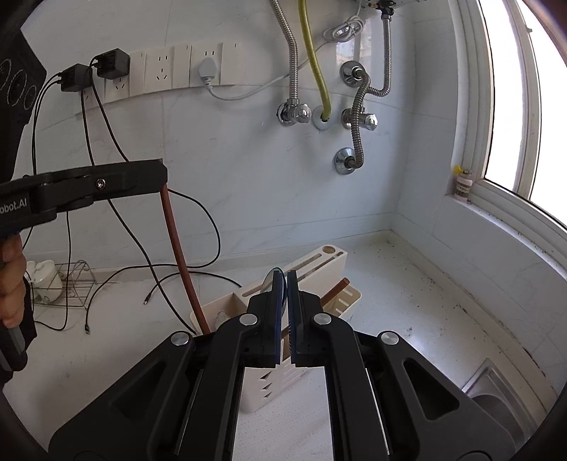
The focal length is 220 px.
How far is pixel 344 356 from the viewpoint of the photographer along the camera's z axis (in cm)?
6.0

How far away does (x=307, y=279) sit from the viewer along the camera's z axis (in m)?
0.244

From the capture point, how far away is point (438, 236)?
1.510ft

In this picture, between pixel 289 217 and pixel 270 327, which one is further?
pixel 289 217

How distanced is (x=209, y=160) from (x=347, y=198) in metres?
0.339

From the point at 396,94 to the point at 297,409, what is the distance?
0.683 meters

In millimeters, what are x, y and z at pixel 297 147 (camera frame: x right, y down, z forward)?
(31, -158, 431)

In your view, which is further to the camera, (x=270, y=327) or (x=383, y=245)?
(x=383, y=245)

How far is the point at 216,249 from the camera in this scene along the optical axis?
0.485 m

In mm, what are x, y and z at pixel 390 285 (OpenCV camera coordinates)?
(258, 147, 460)

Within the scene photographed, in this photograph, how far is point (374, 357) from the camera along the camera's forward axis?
6.5 cm

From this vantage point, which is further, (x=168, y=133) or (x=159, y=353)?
(x=168, y=133)

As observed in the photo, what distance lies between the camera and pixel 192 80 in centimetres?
30.0

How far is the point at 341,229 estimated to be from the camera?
0.573m

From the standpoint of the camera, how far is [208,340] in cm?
7.4

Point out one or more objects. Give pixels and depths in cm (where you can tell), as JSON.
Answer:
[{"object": "metal spoon", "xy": [271, 278]}, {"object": "steel sink", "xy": [503, 401]}, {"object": "cream utensil holder", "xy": [312, 269], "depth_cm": 26.0}, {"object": "wire rack", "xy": [69, 287]}, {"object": "chopstick", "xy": [177, 255]}]

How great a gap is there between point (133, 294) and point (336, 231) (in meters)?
0.536

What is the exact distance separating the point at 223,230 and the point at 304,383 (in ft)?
1.137
